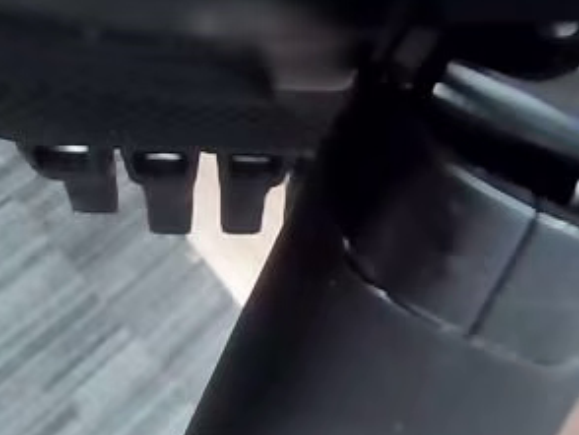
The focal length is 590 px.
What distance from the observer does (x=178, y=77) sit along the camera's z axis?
6.4 centimetres

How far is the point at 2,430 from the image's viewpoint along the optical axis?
1.701 ft

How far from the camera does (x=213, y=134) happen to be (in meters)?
0.088

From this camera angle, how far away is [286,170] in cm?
13.1

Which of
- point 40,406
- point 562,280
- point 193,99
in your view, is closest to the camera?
point 562,280

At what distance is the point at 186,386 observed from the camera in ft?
2.019

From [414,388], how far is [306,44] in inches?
1.27

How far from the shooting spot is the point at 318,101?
72 mm

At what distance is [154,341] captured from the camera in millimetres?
610

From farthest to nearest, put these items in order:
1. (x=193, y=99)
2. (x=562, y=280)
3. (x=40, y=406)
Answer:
(x=40, y=406) → (x=193, y=99) → (x=562, y=280)

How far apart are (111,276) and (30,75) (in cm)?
56.8

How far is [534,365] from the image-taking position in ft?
0.164

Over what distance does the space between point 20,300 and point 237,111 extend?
551mm

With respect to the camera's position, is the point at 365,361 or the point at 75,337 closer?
the point at 365,361

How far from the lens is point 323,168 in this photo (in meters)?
0.059

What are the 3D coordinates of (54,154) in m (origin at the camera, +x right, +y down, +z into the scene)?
(-0.047, -0.012, 0.119)

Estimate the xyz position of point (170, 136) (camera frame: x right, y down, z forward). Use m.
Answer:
(-0.018, -0.012, 0.090)

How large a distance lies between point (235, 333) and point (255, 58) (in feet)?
0.090

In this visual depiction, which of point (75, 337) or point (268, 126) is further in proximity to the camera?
point (75, 337)

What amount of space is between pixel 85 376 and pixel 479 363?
1.907ft

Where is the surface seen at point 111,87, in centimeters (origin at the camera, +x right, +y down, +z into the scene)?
(-2.0, -1.4, 6.8)

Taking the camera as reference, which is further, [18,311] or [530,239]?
[18,311]

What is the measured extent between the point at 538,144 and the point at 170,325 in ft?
1.965
